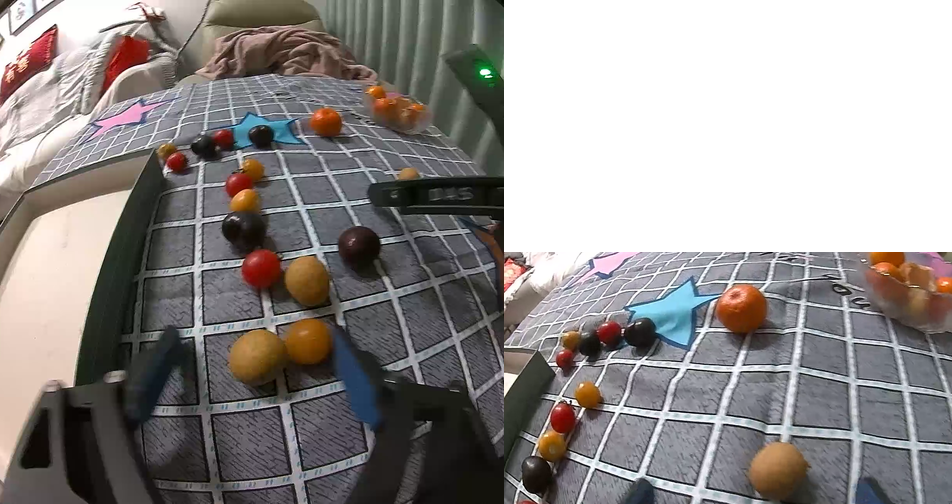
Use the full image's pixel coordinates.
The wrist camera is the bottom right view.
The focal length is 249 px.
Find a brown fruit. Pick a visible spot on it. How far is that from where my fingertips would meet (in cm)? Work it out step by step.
Where the fingertips would meet: at (756, 479), depth ≈ 12.9 cm
Brown fruit: at (778, 475), depth ≈ 10.4 cm
Forward = object depth - fingertip depth = 10.4 - 12.9 = -2.5 cm
Right of the fingertips ≈ 0.9 cm
Down from the fingertips ≈ -0.9 cm
Total distance = sqrt(forward^2 + right^2 + down^2) = sqrt((-2.5)^2 + 0.9^2 + (-0.9)^2) = 2.8 cm
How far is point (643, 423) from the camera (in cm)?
14.9
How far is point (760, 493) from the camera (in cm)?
11.1
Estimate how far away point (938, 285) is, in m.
0.144
